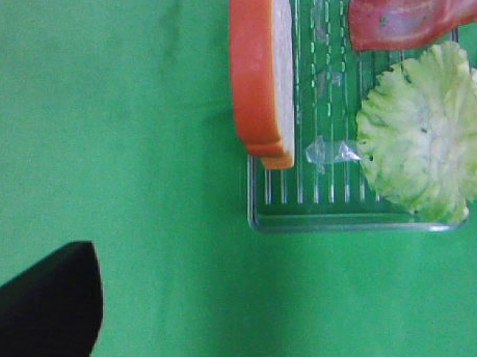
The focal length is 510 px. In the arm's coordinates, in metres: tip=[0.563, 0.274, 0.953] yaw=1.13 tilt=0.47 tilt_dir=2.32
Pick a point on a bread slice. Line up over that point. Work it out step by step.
Bread slice: at (261, 17)
Where the gripper would land: (219, 211)
Offset right in the picture ≈ 0.005 m
Offset up in the picture ≈ 0.090 m
Picture right, in the arm's axes = (cos(yaw), sin(yaw)) = (cos(1.13), sin(1.13)) = (0.427, 0.904)
Picture up, in the arm's axes = (-sin(yaw), cos(yaw)) = (-0.904, 0.427)
Move = offset right * picture right + offset up * picture up = 0.005 * (0.427, 0.904) + 0.090 * (-0.904, 0.427) = (-0.079, 0.043) m
Target = tip + move = (0.563, 0.274) + (-0.079, 0.043) = (0.484, 0.317) m
Length of the move = sqrt((-0.079)^2 + 0.043^2) = 0.090 m
Lined up before the move (within 0.02 m)? 0.090 >= 0.02, so no
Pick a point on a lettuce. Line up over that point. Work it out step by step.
Lettuce: at (424, 129)
Where the gripper would land: (219, 211)
Offset right in the picture ≈ 0.137 m
Offset up in the picture ≈ 0.058 m
Picture right, in the arm's axes = (cos(yaw), sin(yaw)) = (cos(1.13), sin(1.13)) = (0.427, 0.904)
Picture up, in the arm's axes = (-sin(yaw), cos(yaw)) = (-0.904, 0.427)
Move = offset right * picture right + offset up * picture up = 0.137 * (0.427, 0.904) + 0.058 * (-0.904, 0.427) = (0.006, 0.149) m
Target = tip + move = (0.563, 0.274) + (0.006, 0.149) = (0.569, 0.423) m
Length of the move = sqrt(0.006^2 + 0.149^2) = 0.149 m
Lined up before the move (within 0.02 m)? 0.149 >= 0.02, so no
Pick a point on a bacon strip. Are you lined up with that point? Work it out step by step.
Bacon strip: at (390, 20)
Where the gripper would land: (219, 211)
Offset right in the picture ≈ 0.118 m
Offset up in the picture ≈ 0.137 m
Picture right, in the arm's axes = (cos(yaw), sin(yaw)) = (cos(1.13), sin(1.13)) = (0.427, 0.904)
Picture up, in the arm's axes = (-sin(yaw), cos(yaw)) = (-0.904, 0.427)
Move = offset right * picture right + offset up * picture up = 0.118 * (0.427, 0.904) + 0.137 * (-0.904, 0.427) = (-0.073, 0.165) m
Target = tip + move = (0.563, 0.274) + (-0.073, 0.165) = (0.490, 0.439) m
Length of the move = sqrt((-0.073)^2 + 0.165^2) = 0.180 m
Lined up (within 0.02 m)? 0.180 >= 0.02, so no
